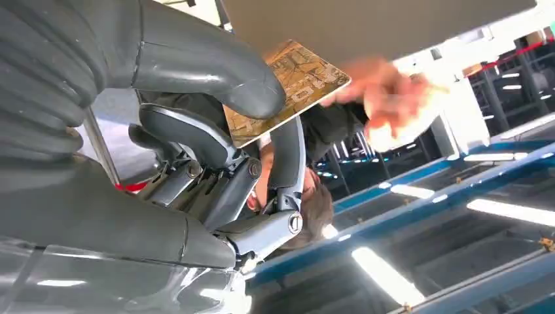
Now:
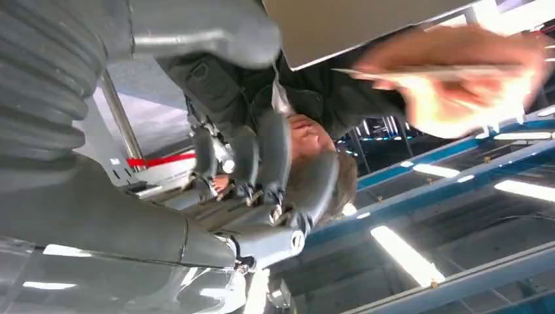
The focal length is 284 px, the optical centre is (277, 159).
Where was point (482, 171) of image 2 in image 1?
[455, 190]
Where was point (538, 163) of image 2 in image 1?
[505, 182]
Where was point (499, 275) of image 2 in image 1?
[475, 293]
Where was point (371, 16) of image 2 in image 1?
[336, 60]
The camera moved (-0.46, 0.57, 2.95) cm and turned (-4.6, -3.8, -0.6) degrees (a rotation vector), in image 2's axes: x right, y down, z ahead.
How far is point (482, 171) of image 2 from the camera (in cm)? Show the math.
Same point in image 1: (455, 190)
Lens distortion: small
With the camera's turn undone = (455, 190) rotated by (4.6, 3.8, 0.6) degrees = (481, 170)
Shift in x = 481 - 482 = -1 px, too small to triangulate
Estimated depth ~ 380.5 cm
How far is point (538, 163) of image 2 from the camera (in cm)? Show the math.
Same point in image 1: (505, 182)
Lens distortion: small
With the camera's turn undone = (505, 182) rotated by (4.6, 3.8, 0.6) degrees = (537, 162)
Shift in x = 537 - 538 = -1 px, too small to triangulate
Estimated depth ~ 380.9 cm
